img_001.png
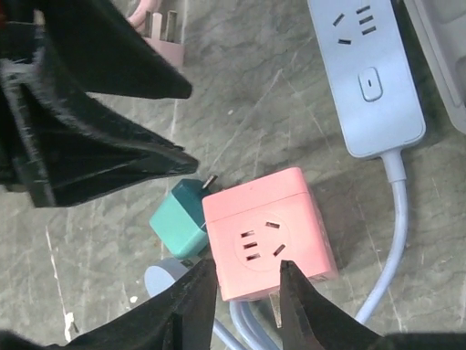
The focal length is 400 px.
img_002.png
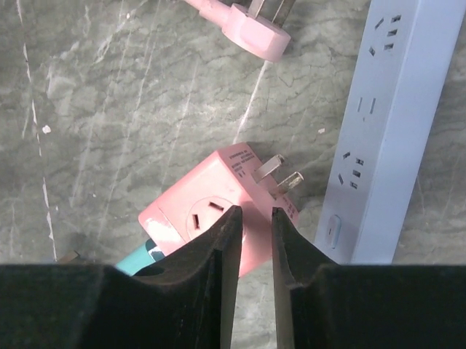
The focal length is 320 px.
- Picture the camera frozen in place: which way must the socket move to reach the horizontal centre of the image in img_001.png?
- left
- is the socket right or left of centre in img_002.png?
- right
